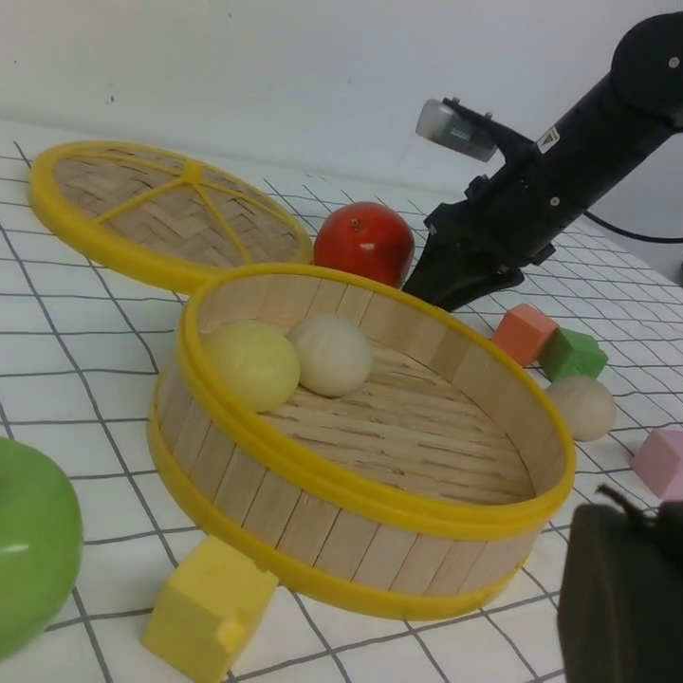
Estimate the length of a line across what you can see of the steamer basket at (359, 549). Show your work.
Real size ≈ 20.3 cm
Opposite edges: (177, 328), (529, 554)
Apparent size = √((529 − 177)² + (554 − 328)²) = 418 px
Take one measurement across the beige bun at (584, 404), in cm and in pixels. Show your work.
Real size ≈ 4.8 cm
Opposite edges: (567, 376), (604, 436)
Apparent size = √((604 − 567)² + (436 − 376)²) = 70 px
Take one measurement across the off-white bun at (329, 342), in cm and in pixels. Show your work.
Real size ≈ 4.8 cm
Opposite edges: (322, 313), (344, 394)
Apparent size = √((344 − 322)² + (394 − 313)²) = 84 px
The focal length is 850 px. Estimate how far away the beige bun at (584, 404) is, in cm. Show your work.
Depth = focal length × real size ÷ apparent size = 850 × 4.8 ÷ 70 = 58.3 cm
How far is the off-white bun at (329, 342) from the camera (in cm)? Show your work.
Depth = focal length × real size ÷ apparent size = 850 × 4.8 ÷ 84 = 48.6 cm
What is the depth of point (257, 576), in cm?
33.6
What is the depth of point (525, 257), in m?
0.584
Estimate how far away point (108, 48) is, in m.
0.715
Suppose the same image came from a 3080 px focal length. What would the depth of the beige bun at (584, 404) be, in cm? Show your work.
Depth = focal length × real size ÷ apparent size = 3080 × 4.8 ÷ 70 = 211.2 cm
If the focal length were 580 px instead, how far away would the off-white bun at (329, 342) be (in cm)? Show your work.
Depth = focal length × real size ÷ apparent size = 580 × 4.8 ÷ 84 = 33.1 cm
